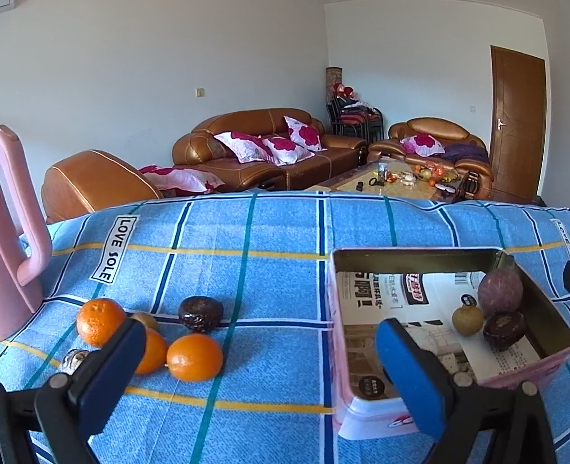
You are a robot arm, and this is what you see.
Operator: Would you say the surface at (142, 130) sits under 0.88 metres away from the camera?
Robot: no
Operator: What's the distance from my viewpoint to the surface at (275, 177)? Report lengths in m. A rough figure will do.
Robot: 2.0 metres
Operator: The surface at (331, 443) is less than 0.07 metres from camera, true?
Robot: no
Operator: How far away from the viewer does the surface at (322, 249) sit? Report lengths in m. A rough figure will do.
Robot: 0.3 metres
